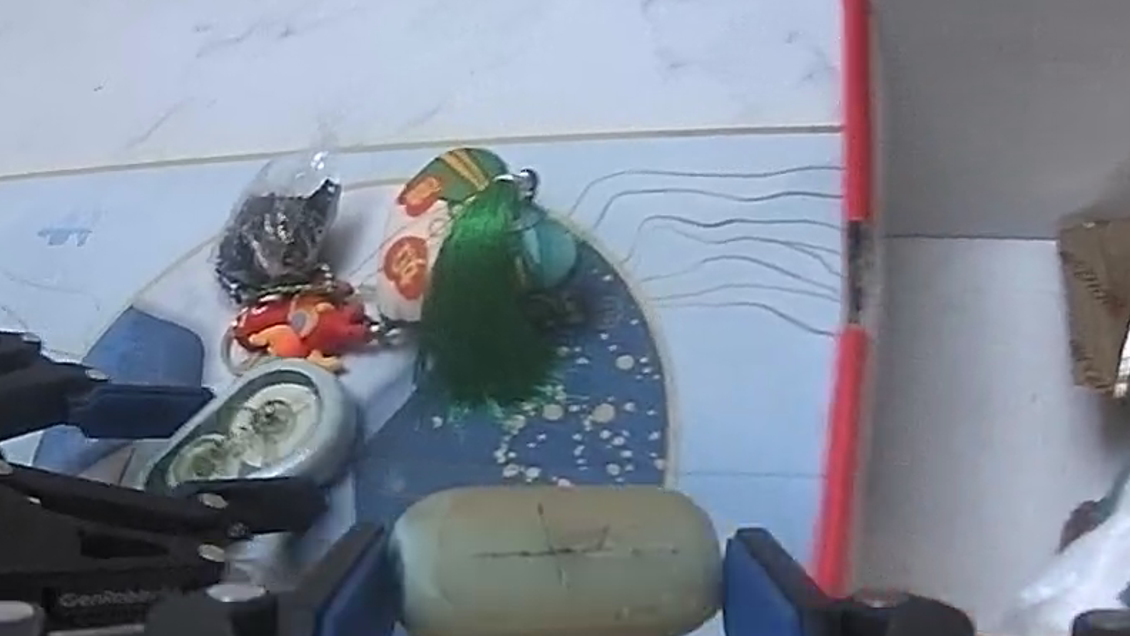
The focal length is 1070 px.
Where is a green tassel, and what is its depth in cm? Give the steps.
Location: (490, 350)
Edges: (461, 204), (498, 404)
Size in pixels = √((498 - 461)² + (404 - 204)²) = 203 px
True size ≈ 6.7 cm
Distance from the camera = focal length × true size / size in pixels = 1070 × 6.7 / 203 = 35.3 cm
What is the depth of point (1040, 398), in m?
0.304
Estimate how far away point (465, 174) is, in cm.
36.8
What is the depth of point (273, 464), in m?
0.324
